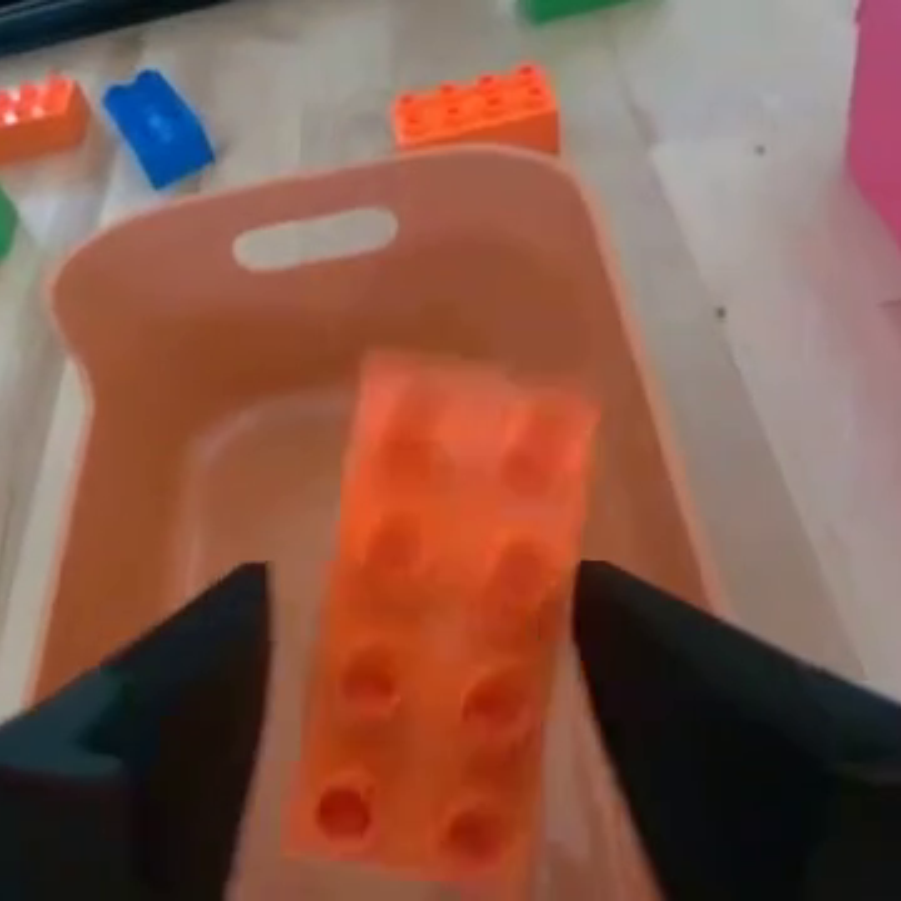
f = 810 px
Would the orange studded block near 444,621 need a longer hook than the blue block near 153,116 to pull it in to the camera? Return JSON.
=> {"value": "no"}
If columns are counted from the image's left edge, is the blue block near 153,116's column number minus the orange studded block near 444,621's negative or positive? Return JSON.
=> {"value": "negative"}
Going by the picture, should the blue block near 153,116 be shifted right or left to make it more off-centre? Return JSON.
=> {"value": "left"}
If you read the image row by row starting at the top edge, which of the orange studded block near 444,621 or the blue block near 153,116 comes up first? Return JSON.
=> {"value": "the blue block"}
